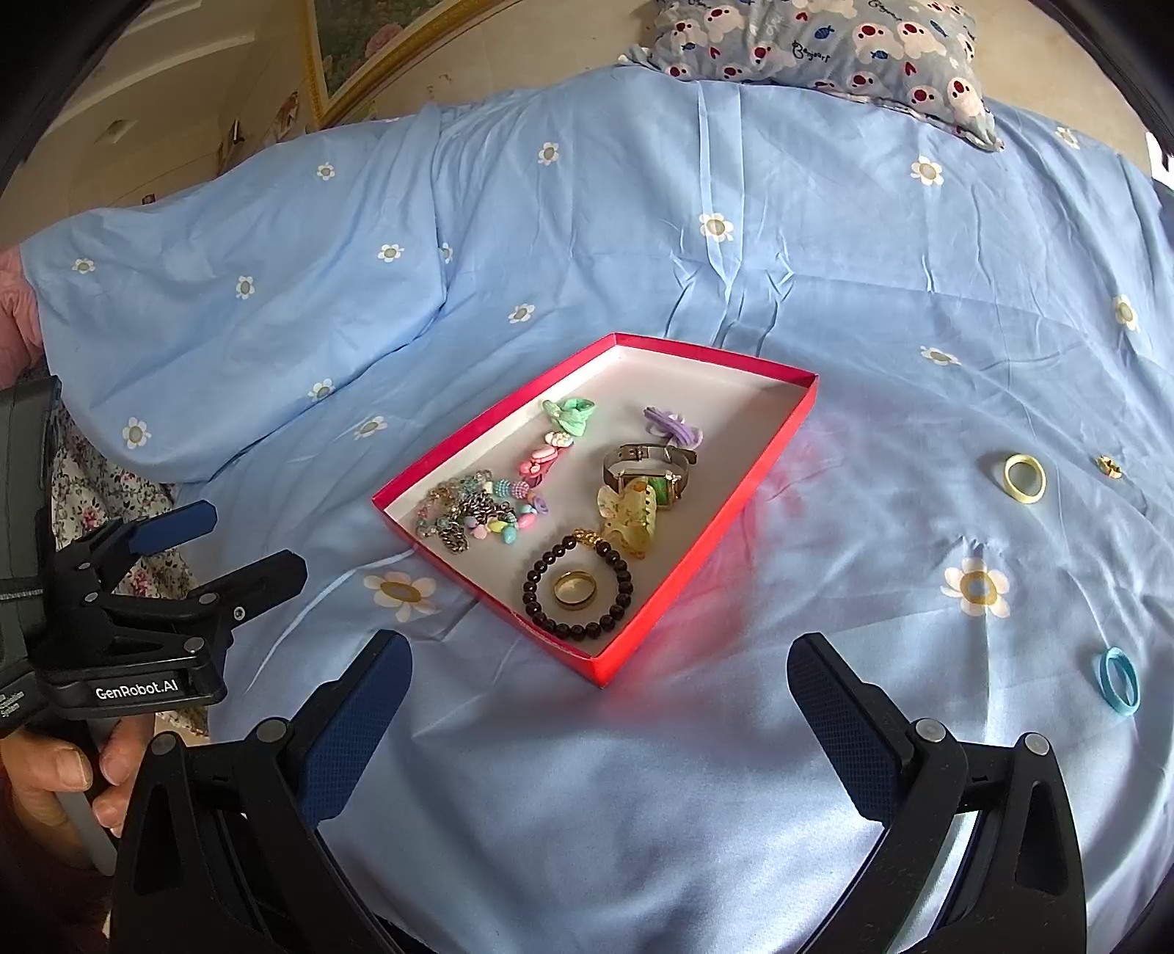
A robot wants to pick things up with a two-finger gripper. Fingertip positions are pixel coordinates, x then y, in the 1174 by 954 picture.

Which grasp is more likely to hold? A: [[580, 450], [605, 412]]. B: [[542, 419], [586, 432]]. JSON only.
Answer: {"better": "B", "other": "slips"}

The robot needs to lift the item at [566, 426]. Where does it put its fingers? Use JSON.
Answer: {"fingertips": [[539, 423], [602, 420]]}

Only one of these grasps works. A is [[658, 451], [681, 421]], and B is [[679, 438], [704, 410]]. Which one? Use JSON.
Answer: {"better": "A", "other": "finger_hits_object"}

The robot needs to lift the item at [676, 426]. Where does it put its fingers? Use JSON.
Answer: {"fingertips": [[663, 452], [686, 421]]}

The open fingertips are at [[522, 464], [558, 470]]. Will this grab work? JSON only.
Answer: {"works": true}

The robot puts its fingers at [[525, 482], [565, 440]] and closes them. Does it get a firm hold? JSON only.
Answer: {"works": false, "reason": "blocked"}

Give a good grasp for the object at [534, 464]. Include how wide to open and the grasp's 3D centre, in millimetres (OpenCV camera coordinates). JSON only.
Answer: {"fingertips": [[510, 465], [571, 470]], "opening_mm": 52, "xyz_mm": [-41, -25, 320]}

